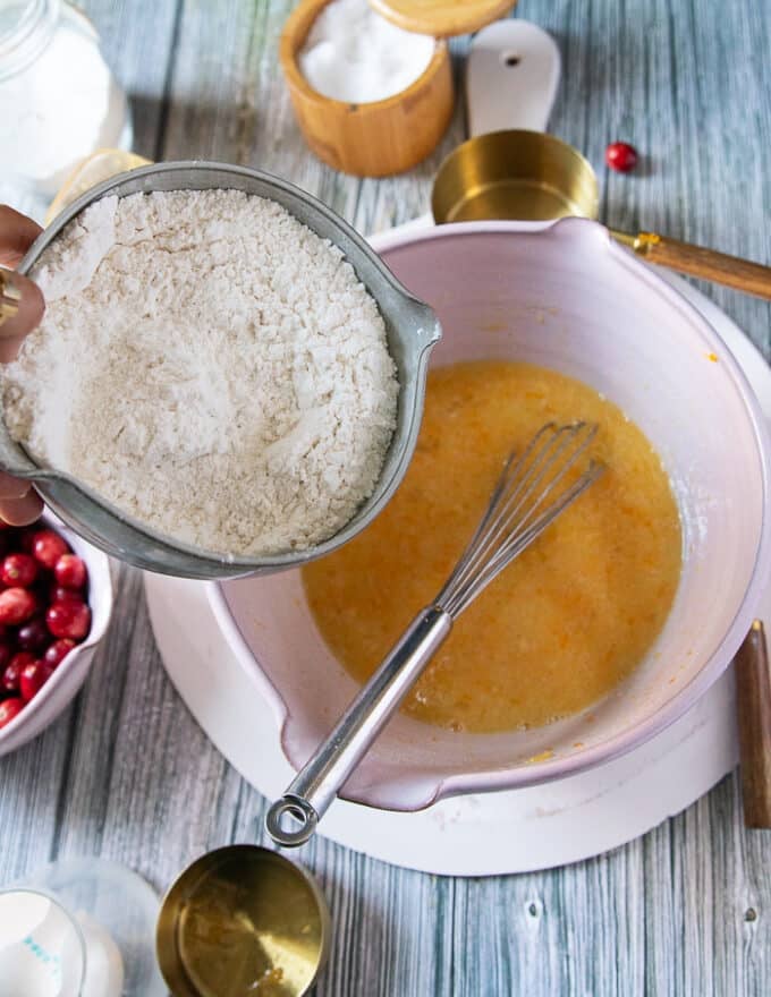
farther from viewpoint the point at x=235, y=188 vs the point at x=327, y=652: the point at x=327, y=652
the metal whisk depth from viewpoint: 67.0 cm
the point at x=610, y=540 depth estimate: 76.7 cm
